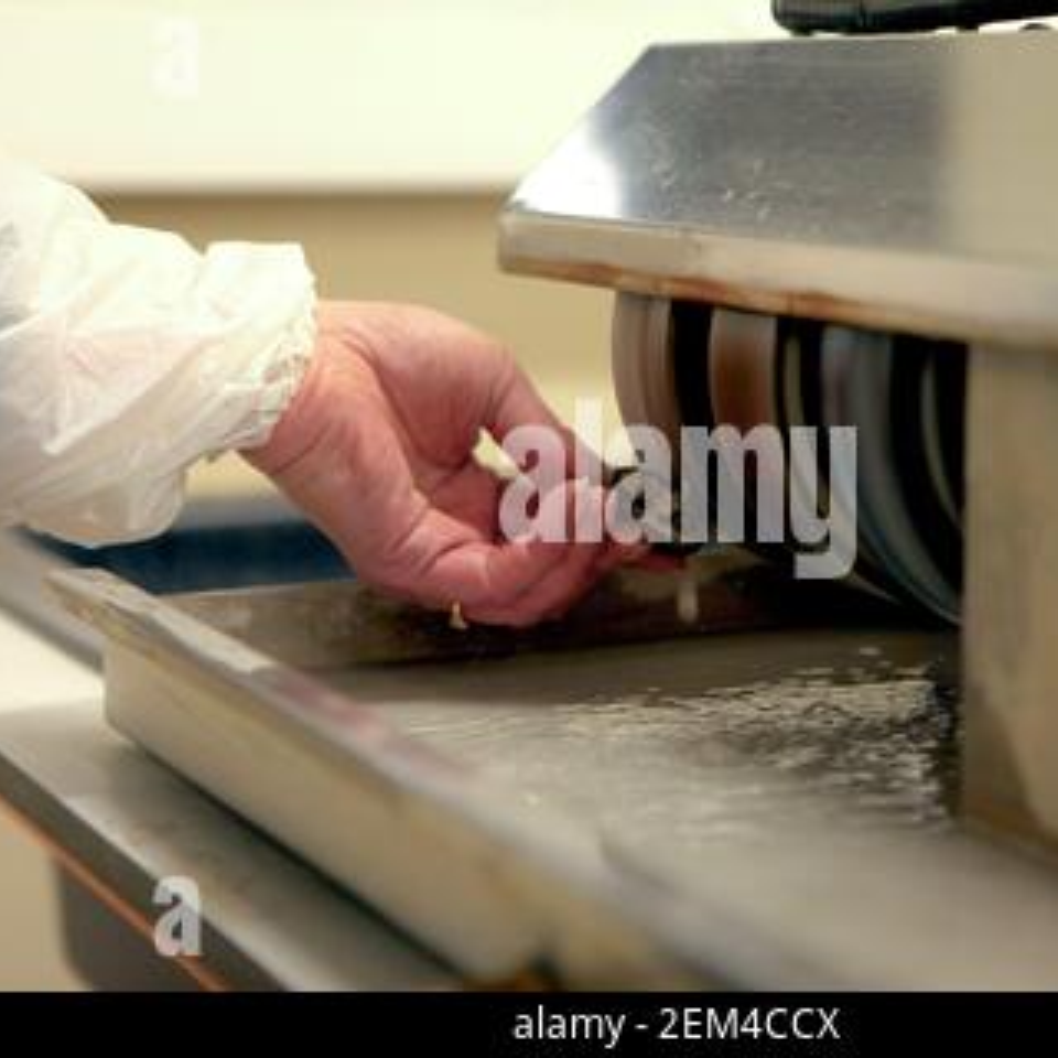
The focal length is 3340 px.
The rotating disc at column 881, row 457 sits 120.0 cm from the camera.
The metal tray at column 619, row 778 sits 117.2 cm from the camera.
